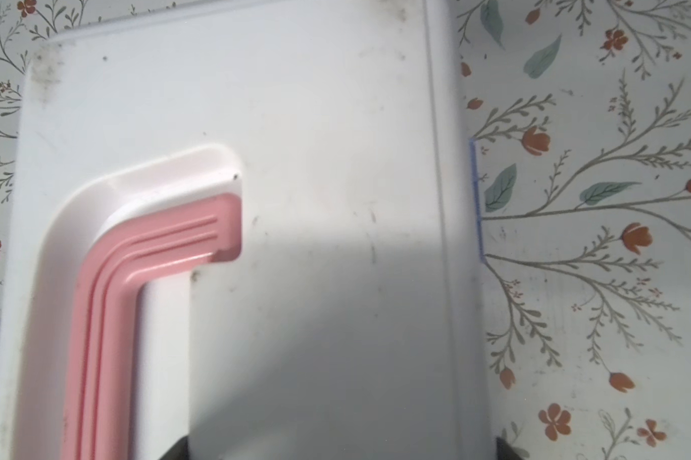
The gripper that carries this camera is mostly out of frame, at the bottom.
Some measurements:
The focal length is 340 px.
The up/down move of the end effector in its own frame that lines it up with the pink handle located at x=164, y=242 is 4.8cm up.
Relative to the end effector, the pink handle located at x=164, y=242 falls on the left.
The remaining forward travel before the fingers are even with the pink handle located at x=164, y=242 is 3.0cm.
